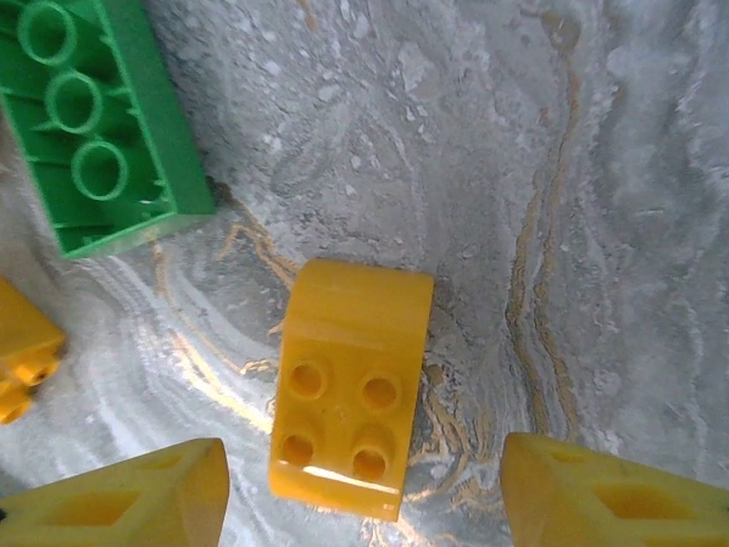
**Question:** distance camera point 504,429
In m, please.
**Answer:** It's 0.120 m away.

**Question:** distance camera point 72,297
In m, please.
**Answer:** It's 0.134 m away.

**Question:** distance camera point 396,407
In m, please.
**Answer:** It's 0.102 m away.

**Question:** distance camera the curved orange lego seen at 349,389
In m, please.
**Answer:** It's 0.104 m away.

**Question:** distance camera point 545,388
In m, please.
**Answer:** It's 0.117 m away.

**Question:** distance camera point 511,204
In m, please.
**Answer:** It's 0.114 m away.

